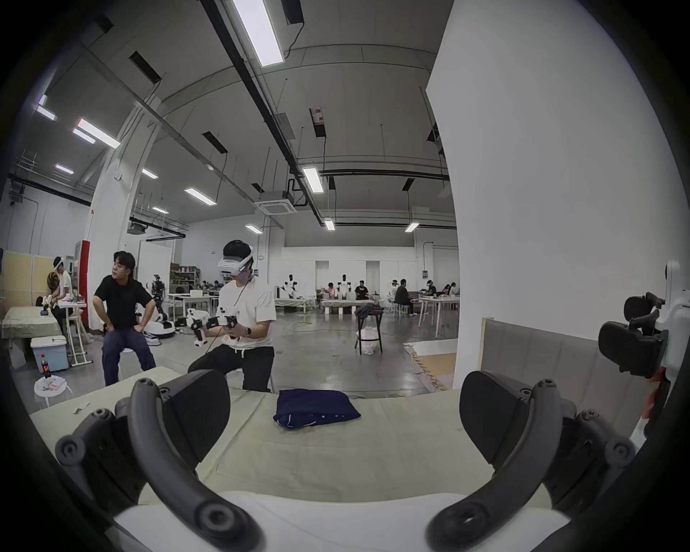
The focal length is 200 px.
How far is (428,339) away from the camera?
3.66m

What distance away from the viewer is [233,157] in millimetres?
5499

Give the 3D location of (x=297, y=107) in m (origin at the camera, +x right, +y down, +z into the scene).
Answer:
(-1.205, -4.220, 3.849)

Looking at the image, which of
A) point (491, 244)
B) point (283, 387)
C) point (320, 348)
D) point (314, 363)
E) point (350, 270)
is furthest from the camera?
point (350, 270)

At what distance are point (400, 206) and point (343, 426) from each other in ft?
34.38

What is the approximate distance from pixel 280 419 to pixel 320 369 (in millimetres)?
1893

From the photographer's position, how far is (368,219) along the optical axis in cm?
995.7

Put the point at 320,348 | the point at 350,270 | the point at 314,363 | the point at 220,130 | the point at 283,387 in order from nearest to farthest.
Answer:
1. the point at 283,387
2. the point at 314,363
3. the point at 320,348
4. the point at 220,130
5. the point at 350,270

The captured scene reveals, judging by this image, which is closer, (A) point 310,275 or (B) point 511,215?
(B) point 511,215

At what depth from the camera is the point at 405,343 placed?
11.269 ft

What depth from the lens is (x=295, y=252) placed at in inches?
352.50

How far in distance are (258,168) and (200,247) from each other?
240.33 inches

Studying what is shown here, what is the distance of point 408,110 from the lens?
387.6 cm

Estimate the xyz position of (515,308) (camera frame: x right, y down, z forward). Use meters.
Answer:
(0.842, 0.158, 0.776)

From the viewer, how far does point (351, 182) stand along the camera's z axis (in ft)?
25.96

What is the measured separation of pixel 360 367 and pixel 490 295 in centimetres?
193.3

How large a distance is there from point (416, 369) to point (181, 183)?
397.18 inches

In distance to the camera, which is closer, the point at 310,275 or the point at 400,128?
the point at 400,128

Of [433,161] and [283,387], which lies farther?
[433,161]

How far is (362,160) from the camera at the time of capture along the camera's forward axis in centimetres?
587.1

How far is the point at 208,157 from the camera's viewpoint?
520.1cm

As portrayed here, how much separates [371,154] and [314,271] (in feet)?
17.28

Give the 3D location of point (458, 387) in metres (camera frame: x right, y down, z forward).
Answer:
(0.851, 0.837, 1.237)
